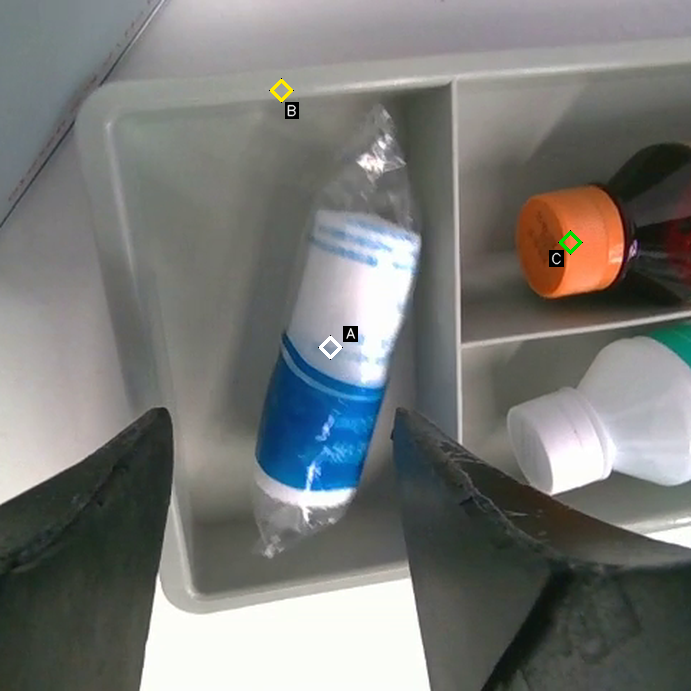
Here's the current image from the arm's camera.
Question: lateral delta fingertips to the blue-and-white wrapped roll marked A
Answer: Right: 0.012 m

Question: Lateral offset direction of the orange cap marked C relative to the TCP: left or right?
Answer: Right

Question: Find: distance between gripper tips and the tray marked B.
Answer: ~0.077 m

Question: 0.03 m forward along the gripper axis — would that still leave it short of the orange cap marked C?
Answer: Yes

